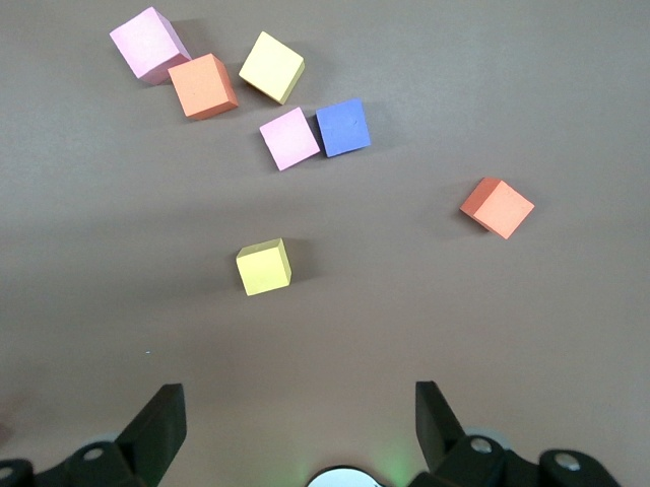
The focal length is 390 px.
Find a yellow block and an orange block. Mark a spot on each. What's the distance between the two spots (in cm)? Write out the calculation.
Yellow block: pixel (271, 68), depth ≈ 48.4 cm
Orange block: pixel (495, 205), depth ≈ 53.6 cm
Gap in the image plane ≈ 34.1 cm
Depth gap = 53.6 - 48.4 = 5.2 cm
Straight-line distance = sqrt(gap in the image plane^2 + depth gap^2) = sqrt(34.1^2 + 5.2^2) = 34.5 cm
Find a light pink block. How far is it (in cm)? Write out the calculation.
Location: (287, 134)
Edges: (279, 118), (300, 160)
Size in the image = sqrt((300 - 279)^2 + (160 - 118)^2) = 47 px
Real size ≈ 6.0 cm
Distance from the camera = focal length * real size / size in the image = 390 * 6.0 / 47 = 49.8 cm
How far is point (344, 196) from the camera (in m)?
0.589
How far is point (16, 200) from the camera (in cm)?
58.4
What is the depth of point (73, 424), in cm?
68.1
